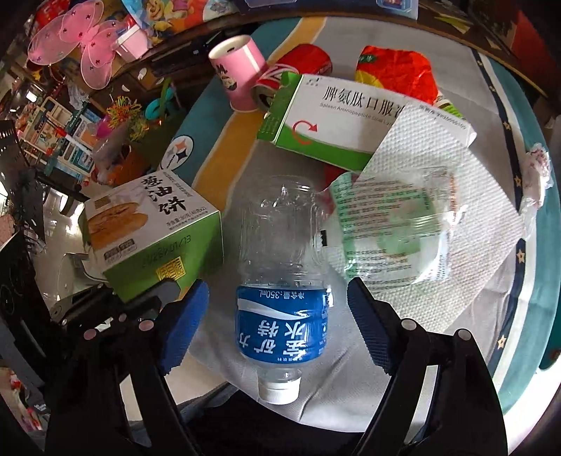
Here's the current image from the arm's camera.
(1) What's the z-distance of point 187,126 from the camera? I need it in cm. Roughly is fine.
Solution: The depth is 27cm.
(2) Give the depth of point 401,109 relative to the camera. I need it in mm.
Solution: I'd say 118mm.
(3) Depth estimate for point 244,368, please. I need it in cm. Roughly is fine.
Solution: I'd say 16cm.
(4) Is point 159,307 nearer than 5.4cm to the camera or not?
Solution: no
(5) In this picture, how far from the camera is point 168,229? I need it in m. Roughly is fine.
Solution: Roughly 0.13m from the viewpoint.
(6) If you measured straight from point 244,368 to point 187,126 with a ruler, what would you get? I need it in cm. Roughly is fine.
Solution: The distance is about 31cm.
